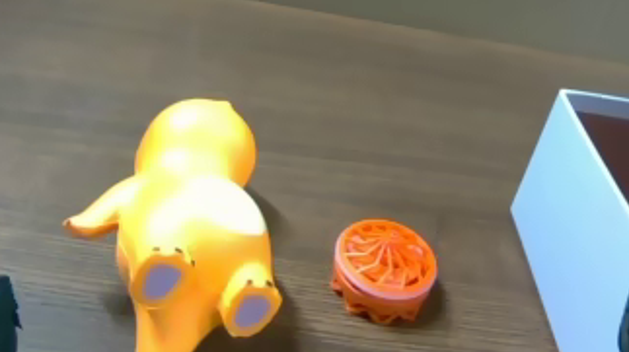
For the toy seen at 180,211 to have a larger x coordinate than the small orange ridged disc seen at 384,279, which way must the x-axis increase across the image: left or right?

left

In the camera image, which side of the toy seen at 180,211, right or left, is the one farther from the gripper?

left

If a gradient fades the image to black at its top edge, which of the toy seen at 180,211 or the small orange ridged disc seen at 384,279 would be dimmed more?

the toy

